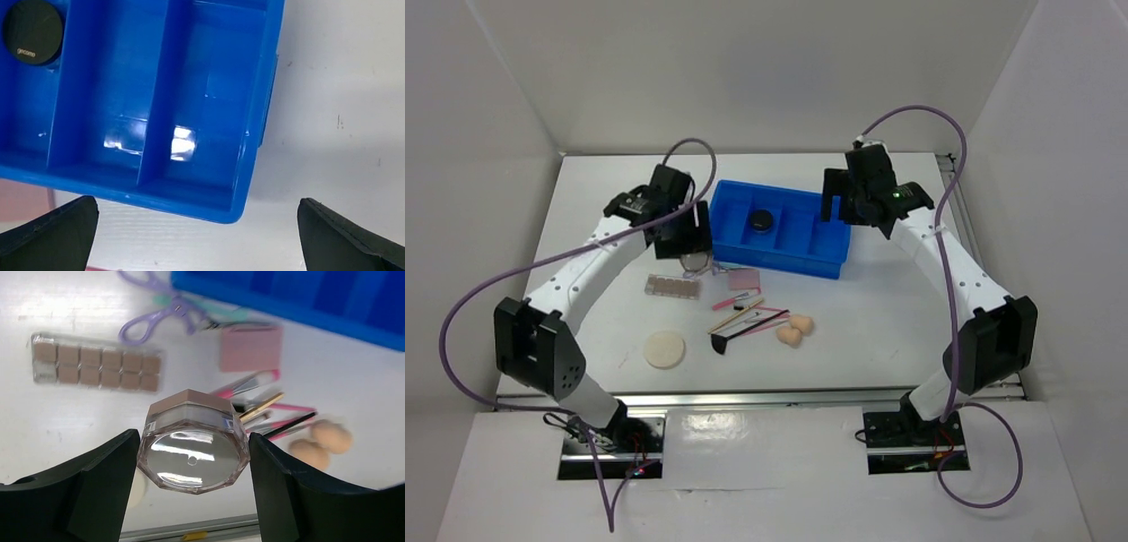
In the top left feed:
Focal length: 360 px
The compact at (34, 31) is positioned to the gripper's left.
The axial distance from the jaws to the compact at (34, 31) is 0.220 m.
